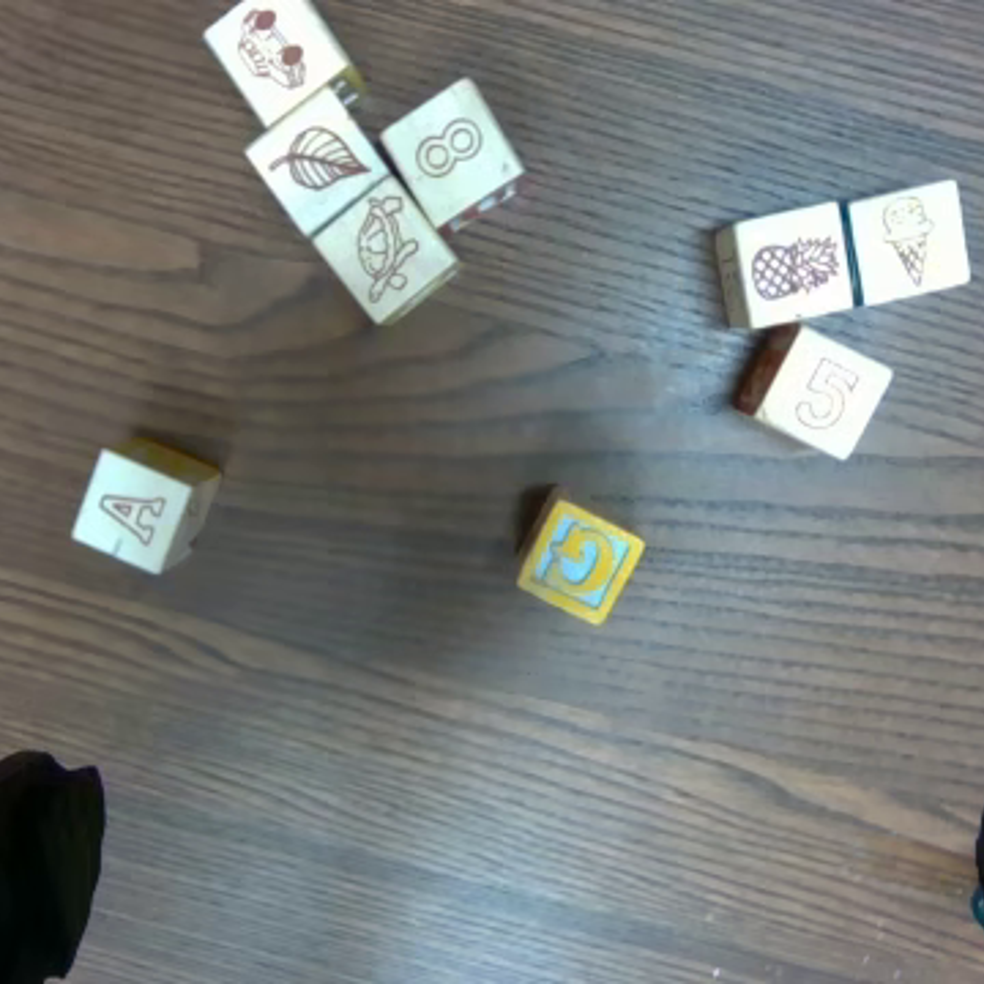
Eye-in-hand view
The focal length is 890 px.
What distance along the pointing axis separates the jaws from the yellow cube at (586, 550)?
Answer: ~16.0 centimetres
What's the horizontal offset of the yellow cube at (586, 550) from the tool tip in this view?
Answer: Right by 2.4 centimetres
